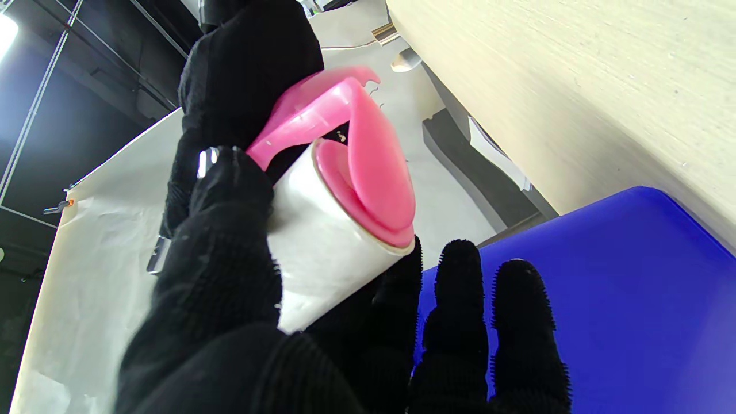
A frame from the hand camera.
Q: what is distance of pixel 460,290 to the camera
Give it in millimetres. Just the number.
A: 135
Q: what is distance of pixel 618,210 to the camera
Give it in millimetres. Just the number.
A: 256
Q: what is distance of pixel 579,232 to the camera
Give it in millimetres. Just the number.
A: 258
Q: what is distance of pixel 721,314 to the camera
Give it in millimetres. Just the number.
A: 207
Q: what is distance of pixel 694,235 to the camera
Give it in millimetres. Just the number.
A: 230
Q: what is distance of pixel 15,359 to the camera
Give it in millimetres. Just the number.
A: 1915
